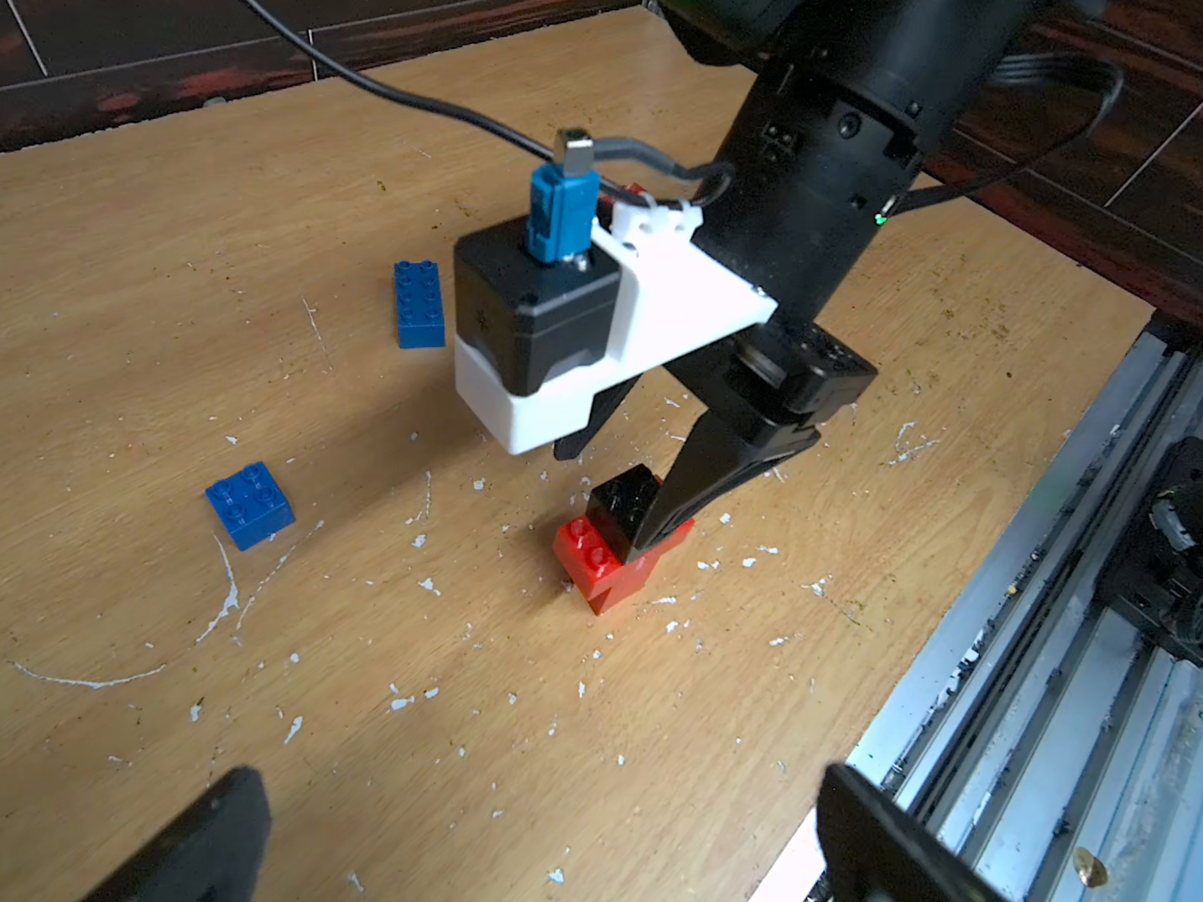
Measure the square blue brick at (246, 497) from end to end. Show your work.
True size ≈ 3.8 cm
Endpoints: (233, 474), (270, 538)
Size in the image = √((270 − 233)² + (538 − 474)²) = 74 px
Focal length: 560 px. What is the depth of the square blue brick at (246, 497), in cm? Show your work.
Distance from the camera = focal length × true size ÷ size in the image = 560 × 3.8 ÷ 74 = 28.8 cm
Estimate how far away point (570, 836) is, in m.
0.25
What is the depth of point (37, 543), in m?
0.29
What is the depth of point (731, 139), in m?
0.18
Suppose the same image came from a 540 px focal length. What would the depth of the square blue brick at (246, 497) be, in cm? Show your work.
Distance from the camera = focal length × true size ÷ size in the image = 540 × 3.8 ÷ 74 = 27.7 cm
